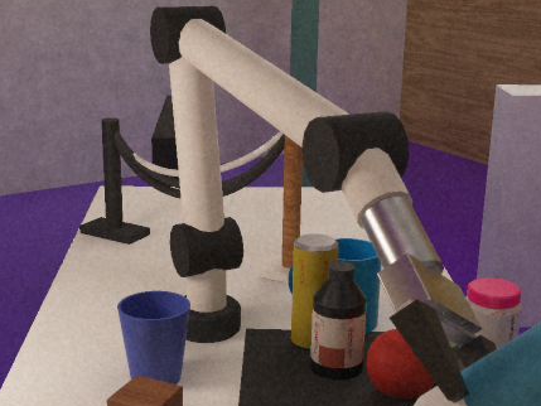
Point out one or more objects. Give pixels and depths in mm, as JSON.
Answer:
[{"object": "bottle", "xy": [532, 395], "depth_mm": 577}, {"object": "can", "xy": [309, 281], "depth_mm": 1034}]

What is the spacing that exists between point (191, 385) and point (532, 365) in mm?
486

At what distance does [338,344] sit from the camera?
3.223ft

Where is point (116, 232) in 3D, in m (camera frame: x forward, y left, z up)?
(1.415, 0.245, -0.047)

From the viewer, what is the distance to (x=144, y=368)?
95.6cm

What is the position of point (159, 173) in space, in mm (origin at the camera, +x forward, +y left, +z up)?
(1367, 171, 46)

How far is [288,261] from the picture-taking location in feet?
4.194

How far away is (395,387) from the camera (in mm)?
929

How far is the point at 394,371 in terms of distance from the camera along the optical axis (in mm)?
924

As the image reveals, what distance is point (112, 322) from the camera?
1.132 meters

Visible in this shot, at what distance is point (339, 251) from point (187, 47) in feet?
1.110

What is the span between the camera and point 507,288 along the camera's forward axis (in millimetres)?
969

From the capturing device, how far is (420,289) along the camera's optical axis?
64.1cm

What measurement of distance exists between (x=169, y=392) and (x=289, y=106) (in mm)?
299
